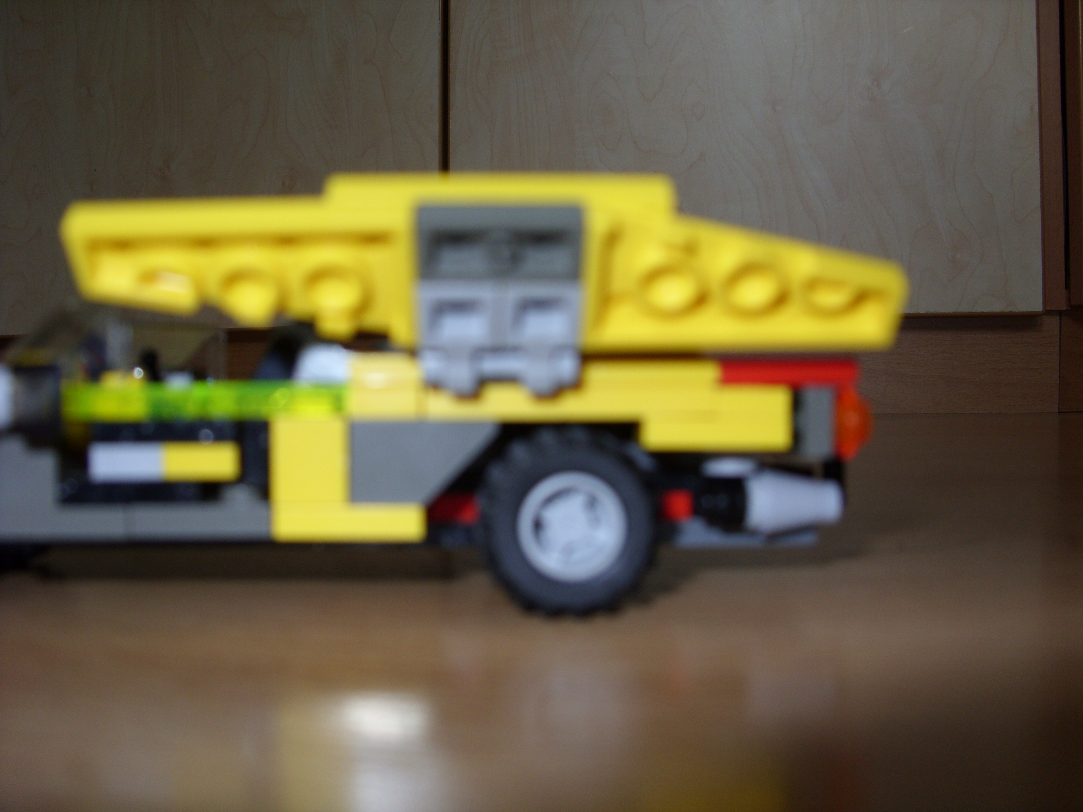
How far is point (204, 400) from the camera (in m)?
0.132
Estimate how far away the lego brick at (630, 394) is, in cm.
13.3
